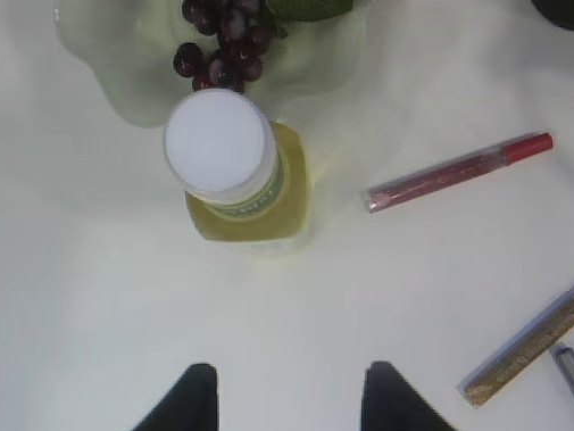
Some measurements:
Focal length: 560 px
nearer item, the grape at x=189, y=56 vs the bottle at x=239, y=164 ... bottle
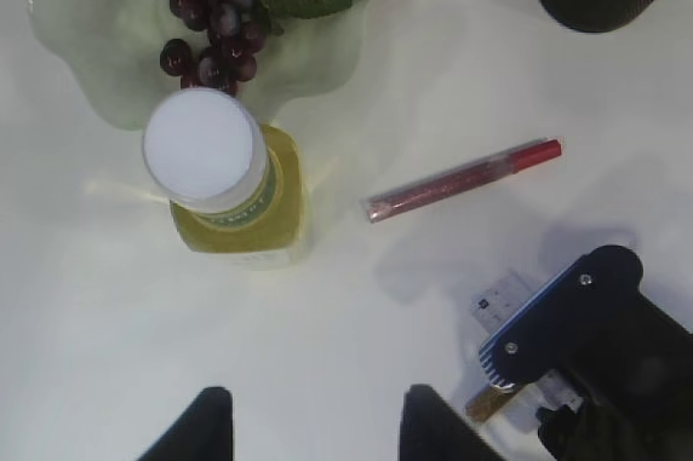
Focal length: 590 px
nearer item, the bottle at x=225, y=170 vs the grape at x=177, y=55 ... bottle
